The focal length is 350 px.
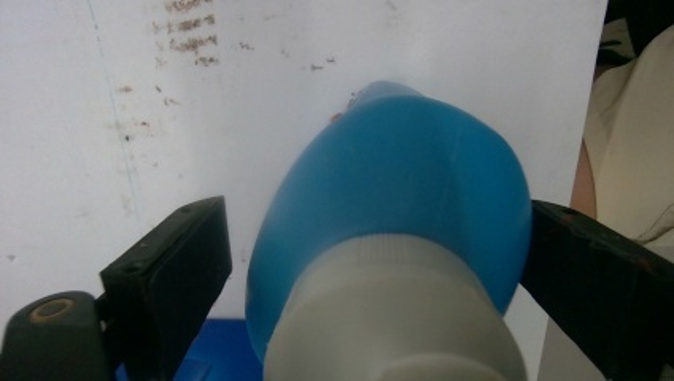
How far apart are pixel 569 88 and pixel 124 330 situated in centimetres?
23.2

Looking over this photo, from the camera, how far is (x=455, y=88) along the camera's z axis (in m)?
0.199

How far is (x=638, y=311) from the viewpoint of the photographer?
0.210ft

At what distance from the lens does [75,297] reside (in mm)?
59

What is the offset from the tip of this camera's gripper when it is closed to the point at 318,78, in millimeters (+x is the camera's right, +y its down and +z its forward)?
(-20, -74, 89)

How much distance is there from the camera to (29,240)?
0.255 metres

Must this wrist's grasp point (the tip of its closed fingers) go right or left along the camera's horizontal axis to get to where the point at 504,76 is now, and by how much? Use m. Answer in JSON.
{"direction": "right", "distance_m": 0.085}

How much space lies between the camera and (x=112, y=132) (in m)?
0.222

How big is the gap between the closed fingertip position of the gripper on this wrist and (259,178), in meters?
0.127

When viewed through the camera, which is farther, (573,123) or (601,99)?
(601,99)

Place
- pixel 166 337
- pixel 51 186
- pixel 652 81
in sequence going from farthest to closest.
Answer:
pixel 652 81, pixel 51 186, pixel 166 337

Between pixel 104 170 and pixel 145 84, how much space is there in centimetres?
6.8

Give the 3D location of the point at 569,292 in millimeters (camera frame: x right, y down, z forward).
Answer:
(52, 23, 77)

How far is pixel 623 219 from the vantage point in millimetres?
273

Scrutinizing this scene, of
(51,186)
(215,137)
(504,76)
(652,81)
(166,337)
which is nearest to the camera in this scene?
(166,337)

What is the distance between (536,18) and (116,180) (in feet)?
0.904

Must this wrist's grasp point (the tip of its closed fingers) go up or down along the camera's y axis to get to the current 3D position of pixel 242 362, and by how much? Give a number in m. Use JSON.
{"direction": "down", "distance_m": 0.106}

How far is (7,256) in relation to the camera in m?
0.262

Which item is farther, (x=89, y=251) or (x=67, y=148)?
(x=89, y=251)

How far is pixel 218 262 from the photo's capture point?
0.090 meters

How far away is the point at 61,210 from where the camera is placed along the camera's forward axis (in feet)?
0.801

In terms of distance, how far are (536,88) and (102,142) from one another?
271mm

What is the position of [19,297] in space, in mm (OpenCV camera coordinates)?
(-253, 85, 273)

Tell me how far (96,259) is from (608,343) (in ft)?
0.982

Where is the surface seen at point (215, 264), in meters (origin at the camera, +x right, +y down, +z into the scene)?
(-0.031, 0.019, 0.088)
